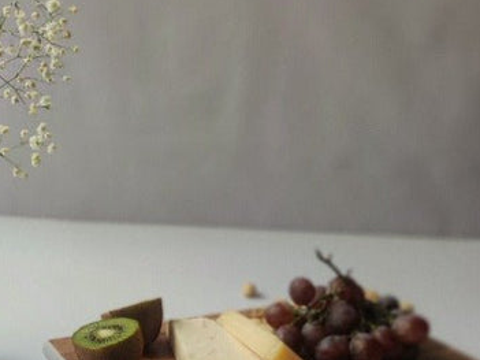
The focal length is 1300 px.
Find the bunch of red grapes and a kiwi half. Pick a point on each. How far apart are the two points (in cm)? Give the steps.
Bunch of red grapes: pixel (346, 323), depth ≈ 89.5 cm
Kiwi half: pixel (110, 346), depth ≈ 83.8 cm
Difference across the image ≈ 16.2 cm
Depth difference = 89.5 − 83.8 = 5.7 cm
Total distance = √(difference across the image² + depth difference²) = √(16.2² + 5.7²) = 17.2 cm
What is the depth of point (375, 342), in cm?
87.0
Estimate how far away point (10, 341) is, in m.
0.965
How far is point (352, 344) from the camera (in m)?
0.877
